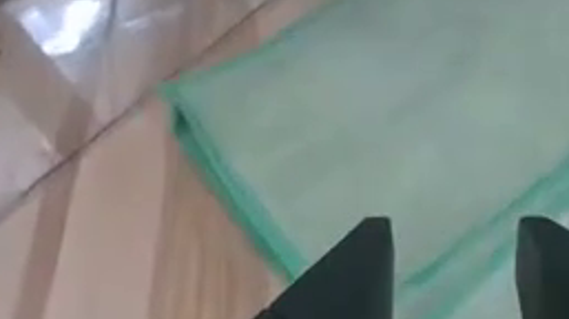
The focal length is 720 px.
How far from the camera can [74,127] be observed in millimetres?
347

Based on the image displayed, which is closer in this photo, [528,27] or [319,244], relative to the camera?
[319,244]

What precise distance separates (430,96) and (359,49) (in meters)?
0.049

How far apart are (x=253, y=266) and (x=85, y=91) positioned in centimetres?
13.6

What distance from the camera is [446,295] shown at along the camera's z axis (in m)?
0.224

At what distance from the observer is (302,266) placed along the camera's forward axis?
0.253 m

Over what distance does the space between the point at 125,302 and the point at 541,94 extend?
6.80 inches

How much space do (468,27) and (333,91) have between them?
65 millimetres

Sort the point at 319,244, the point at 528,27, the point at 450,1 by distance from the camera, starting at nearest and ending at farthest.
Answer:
1. the point at 319,244
2. the point at 528,27
3. the point at 450,1

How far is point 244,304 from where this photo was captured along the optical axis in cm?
25.3

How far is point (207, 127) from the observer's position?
322mm

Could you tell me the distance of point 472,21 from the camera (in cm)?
30.2

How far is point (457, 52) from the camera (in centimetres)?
29.4

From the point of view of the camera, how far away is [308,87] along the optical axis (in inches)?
12.37

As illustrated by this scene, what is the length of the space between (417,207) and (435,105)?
49 mm

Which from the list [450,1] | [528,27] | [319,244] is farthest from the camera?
[450,1]

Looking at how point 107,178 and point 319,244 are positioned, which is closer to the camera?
point 319,244

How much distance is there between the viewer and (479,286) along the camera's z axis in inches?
8.71

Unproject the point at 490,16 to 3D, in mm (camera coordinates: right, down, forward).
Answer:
(90, -62, 300)

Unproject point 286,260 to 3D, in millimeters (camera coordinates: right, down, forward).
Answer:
(2, 35, 257)

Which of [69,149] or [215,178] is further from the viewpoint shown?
[69,149]

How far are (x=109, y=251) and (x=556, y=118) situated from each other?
0.590 ft

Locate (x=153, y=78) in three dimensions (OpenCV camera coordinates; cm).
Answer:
(-6.1, -3.9, 35.6)
